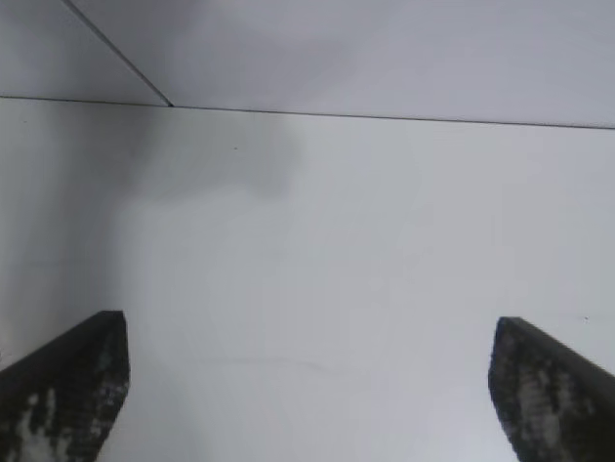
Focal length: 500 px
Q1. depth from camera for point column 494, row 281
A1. 33.3 cm.

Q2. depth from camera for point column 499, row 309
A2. 33.1 cm.

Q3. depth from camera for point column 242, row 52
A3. 24.7 cm.

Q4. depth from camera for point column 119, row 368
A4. 11.6 cm.

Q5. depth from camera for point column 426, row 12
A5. 19.8 cm.

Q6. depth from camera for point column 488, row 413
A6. 32.4 cm.

